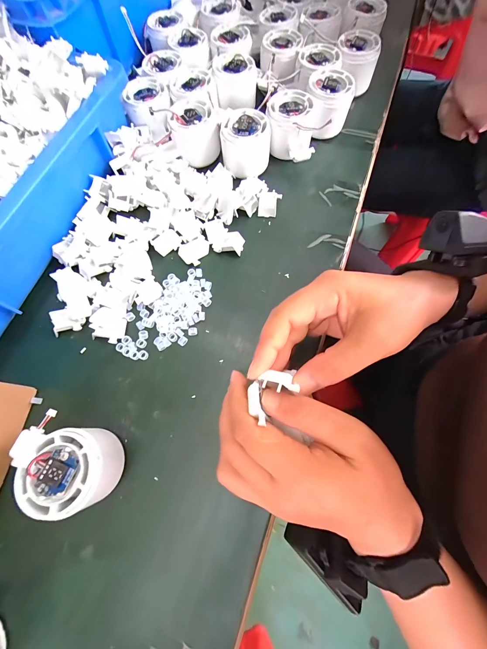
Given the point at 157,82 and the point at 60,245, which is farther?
the point at 157,82

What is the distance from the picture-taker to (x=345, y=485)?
0.506ft

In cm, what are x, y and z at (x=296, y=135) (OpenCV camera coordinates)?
(6.2, -22.2, 31.6)

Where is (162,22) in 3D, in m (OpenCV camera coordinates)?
(-0.114, -0.426, 0.379)

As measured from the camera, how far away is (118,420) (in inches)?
9.84

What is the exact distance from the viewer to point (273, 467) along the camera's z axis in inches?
6.28

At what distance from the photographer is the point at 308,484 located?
15.5 cm

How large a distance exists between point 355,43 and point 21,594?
67.6cm

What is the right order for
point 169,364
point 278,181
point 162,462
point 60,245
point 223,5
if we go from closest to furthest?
point 162,462, point 169,364, point 60,245, point 278,181, point 223,5

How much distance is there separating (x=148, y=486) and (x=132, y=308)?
6.63 inches

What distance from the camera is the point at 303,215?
32.0 centimetres

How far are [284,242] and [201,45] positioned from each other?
30.6 centimetres

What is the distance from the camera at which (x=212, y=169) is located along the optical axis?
35.0cm

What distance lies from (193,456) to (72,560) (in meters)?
0.12

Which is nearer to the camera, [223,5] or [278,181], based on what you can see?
[278,181]

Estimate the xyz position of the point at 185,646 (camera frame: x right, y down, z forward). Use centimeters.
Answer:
(-4.2, 23.1, 19.3)

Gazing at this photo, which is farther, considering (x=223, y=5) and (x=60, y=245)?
(x=223, y=5)

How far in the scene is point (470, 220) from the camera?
0.19 metres

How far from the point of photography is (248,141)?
0.994 feet

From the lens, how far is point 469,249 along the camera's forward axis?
18.6 cm

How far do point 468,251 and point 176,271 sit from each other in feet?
0.84

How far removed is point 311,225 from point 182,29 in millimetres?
341

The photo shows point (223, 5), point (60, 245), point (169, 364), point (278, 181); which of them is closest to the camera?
point (169, 364)
